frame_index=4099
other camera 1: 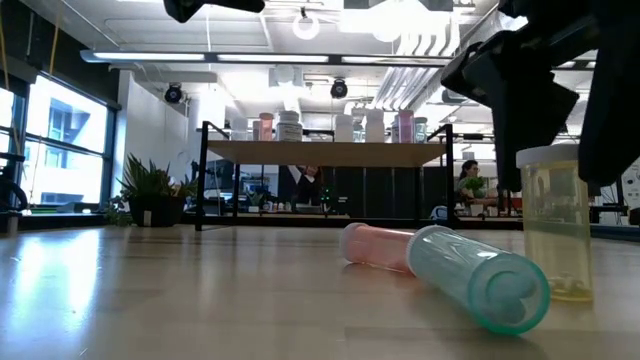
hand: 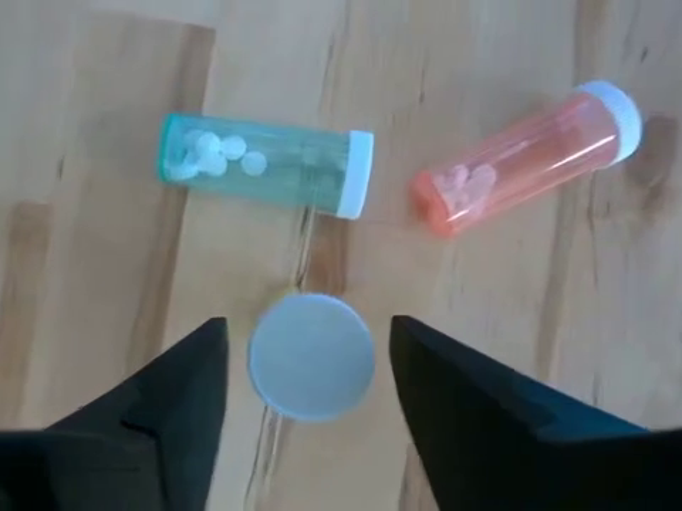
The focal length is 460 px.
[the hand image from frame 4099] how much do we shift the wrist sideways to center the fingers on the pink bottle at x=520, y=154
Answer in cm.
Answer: 7.2 right
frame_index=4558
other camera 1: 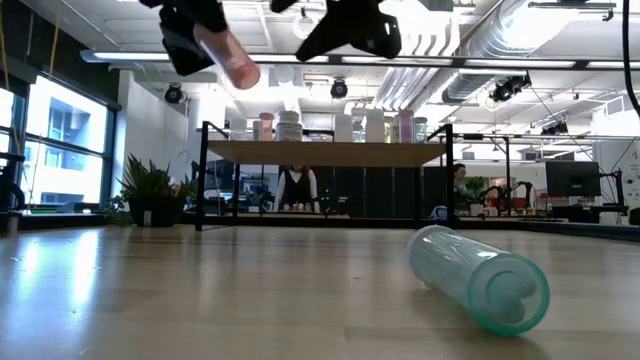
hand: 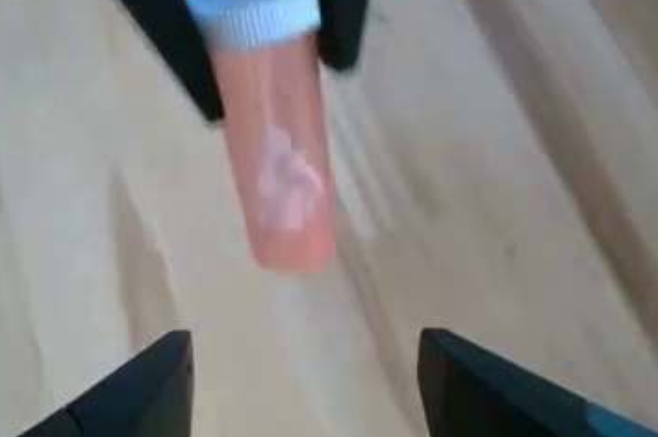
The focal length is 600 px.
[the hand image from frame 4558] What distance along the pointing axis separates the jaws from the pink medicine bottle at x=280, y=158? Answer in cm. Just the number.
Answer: 2.6
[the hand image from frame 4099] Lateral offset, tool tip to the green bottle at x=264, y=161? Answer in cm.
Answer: 1.4 left
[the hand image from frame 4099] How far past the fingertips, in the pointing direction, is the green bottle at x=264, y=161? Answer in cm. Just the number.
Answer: 5.6
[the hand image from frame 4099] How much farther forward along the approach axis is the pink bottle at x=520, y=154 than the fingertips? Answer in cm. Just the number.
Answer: 6.1
